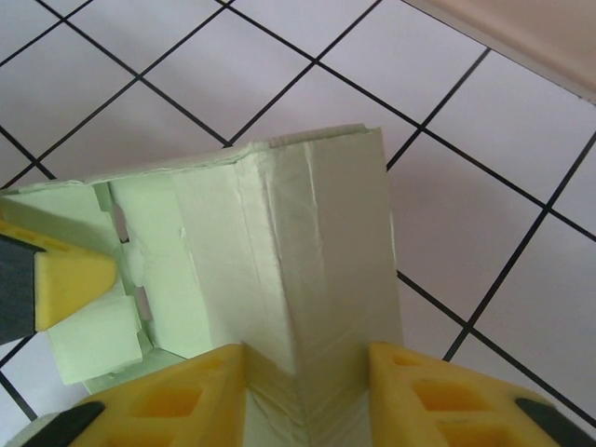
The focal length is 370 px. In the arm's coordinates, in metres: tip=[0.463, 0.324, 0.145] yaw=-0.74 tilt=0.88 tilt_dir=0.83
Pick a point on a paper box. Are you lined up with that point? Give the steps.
Paper box: at (257, 247)
Where the gripper would land if it went straight down: (305, 363)
Offset right in the picture ~ -0.010 m
Offset up in the picture ~ 0.021 m
Picture right, in the arm's axes = (cos(yaw), sin(yaw)) = (cos(-0.74), sin(-0.74)) = (0.738, -0.674)
Picture up, in the arm's axes = (-sin(yaw), cos(yaw)) = (0.674, 0.738)
Move = offset right * picture right + offset up * picture up = -0.010 * (0.738, -0.674) + 0.021 * (0.674, 0.738) = (0.007, 0.022) m
New position = tip + move = (0.463, 0.324) + (0.007, 0.022) = (0.470, 0.346) m
Length of the move = sqrt(0.007**2 + 0.022**2) = 0.023 m
Lined up (within 0.02 m)? 0.023 >= 0.02, so no
